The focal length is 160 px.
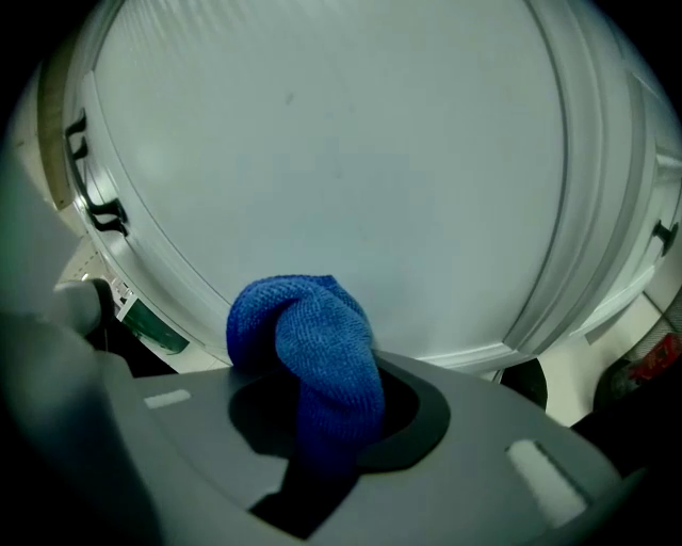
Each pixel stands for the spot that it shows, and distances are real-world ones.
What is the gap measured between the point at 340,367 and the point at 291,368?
25mm

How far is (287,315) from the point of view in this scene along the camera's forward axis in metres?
0.079

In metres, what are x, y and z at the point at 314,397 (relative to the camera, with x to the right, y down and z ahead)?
(-0.013, 0.062, 0.066)

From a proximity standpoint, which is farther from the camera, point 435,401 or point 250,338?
point 250,338

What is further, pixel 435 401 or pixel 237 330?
pixel 237 330

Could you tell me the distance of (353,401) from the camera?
0.061 meters

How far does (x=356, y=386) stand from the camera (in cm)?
6.3

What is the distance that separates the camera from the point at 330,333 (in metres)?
0.074

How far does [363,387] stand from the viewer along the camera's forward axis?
6.4 centimetres

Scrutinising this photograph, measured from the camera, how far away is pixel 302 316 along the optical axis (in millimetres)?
77

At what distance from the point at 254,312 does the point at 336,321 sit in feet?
0.134

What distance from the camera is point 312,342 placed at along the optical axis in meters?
0.071

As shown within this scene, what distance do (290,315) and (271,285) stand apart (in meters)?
0.018

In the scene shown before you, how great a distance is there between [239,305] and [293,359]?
38mm

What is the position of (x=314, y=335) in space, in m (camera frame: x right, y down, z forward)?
(-0.013, 0.030, 0.072)

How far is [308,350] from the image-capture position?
0.070 meters

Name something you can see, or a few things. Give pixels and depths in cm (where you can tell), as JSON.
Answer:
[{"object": "cabinet door", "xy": [353, 160]}, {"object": "bunched blue cloth", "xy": [309, 340], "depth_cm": 7.1}]

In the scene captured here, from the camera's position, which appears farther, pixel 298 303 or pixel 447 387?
pixel 298 303
